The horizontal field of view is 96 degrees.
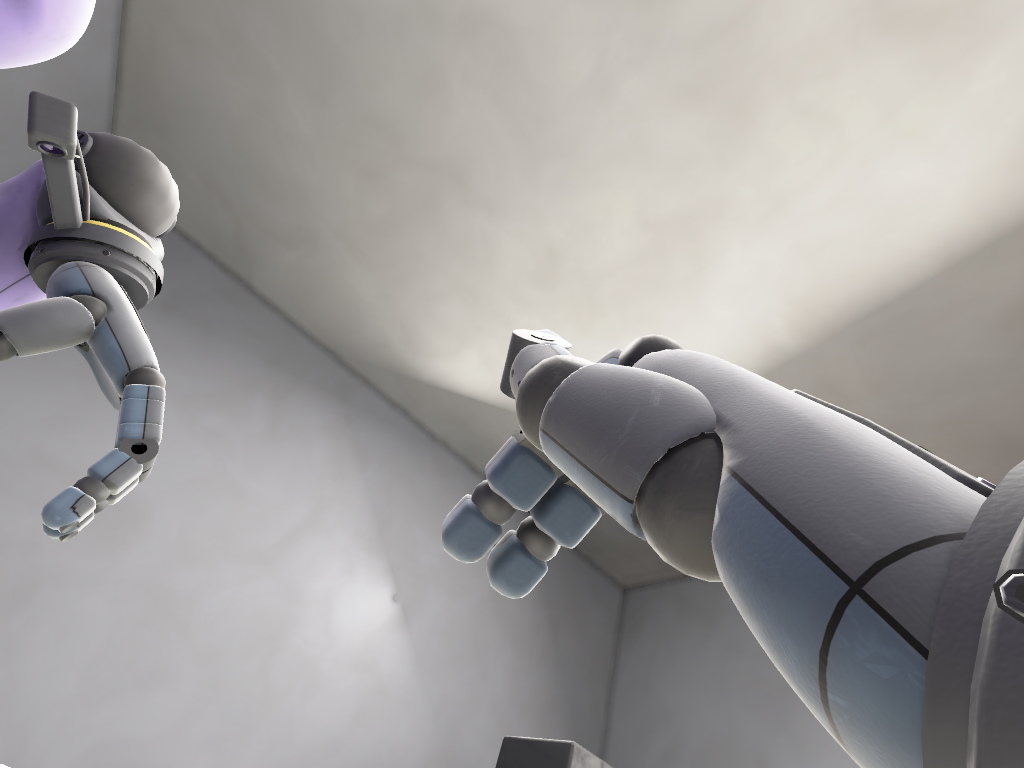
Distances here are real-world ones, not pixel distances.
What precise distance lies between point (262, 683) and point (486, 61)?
8.198ft

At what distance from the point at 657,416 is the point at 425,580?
2689 millimetres

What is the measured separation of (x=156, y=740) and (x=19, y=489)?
40.29 inches

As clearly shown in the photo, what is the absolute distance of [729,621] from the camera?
2677 mm

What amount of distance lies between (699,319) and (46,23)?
193.7 centimetres

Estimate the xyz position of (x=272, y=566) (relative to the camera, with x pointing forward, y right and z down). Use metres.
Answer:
(2.070, -1.076, 0.820)

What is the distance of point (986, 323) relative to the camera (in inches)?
62.88

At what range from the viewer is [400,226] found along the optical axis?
2057mm

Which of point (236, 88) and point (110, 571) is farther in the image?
point (236, 88)

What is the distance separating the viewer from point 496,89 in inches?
62.87

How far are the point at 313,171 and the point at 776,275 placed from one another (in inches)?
76.62

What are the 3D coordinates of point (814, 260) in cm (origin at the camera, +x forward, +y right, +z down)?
(163.5, 107.4, -43.8)

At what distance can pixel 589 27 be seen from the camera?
1413 mm

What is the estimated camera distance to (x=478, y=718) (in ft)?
7.710

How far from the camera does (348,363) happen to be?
2762 millimetres

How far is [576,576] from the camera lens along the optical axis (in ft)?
10.522

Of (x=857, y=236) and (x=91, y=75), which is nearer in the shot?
(x=857, y=236)

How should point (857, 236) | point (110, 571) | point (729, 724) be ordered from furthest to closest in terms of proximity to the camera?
1. point (729, 724)
2. point (110, 571)
3. point (857, 236)

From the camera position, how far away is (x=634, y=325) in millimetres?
2017

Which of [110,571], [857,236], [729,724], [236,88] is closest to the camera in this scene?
[857,236]

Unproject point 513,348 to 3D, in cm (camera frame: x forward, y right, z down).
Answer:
(12.8, 0.0, -1.0)

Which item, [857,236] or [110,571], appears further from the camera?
[110,571]

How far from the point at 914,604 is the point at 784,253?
6.322ft
